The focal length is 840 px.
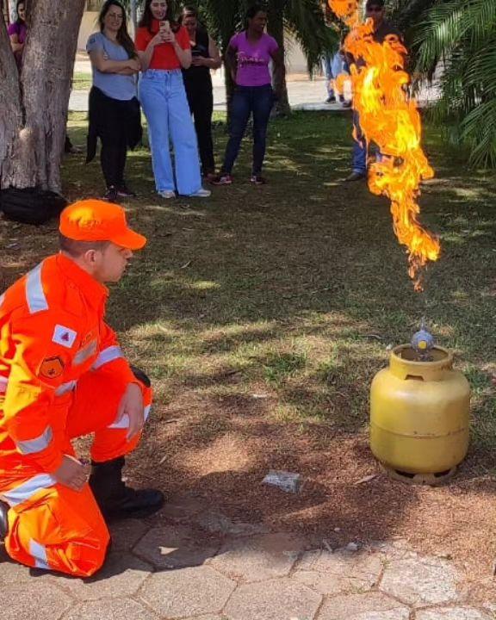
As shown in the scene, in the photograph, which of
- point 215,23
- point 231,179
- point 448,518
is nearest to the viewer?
point 448,518

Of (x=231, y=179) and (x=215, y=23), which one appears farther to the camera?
(x=215, y=23)

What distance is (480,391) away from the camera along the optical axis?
433cm

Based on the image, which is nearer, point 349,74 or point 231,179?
point 349,74

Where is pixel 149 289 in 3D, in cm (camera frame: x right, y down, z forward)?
(-73, -15, 619)

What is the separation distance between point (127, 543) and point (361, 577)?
883 mm

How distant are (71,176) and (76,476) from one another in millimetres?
7699

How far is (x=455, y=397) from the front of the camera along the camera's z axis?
11.1 ft

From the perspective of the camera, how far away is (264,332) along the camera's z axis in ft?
17.3

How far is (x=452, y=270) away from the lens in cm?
641

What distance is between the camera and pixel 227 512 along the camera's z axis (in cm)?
339

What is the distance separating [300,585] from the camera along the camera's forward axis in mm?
2908

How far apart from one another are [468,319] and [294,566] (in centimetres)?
280

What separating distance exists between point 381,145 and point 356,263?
216 cm

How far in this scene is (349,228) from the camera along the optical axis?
7.78m

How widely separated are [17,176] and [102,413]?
535 cm

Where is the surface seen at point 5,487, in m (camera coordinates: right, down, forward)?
(-0.85, 0.62, 2.95)

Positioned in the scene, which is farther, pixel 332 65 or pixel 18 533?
pixel 332 65

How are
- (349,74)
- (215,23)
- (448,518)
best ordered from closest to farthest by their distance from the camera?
1. (448,518)
2. (349,74)
3. (215,23)

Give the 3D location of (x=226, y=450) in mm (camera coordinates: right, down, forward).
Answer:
(-101, 649, 3883)

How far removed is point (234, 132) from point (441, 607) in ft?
23.4

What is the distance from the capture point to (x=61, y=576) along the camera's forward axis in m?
2.97

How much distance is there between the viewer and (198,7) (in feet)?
41.6
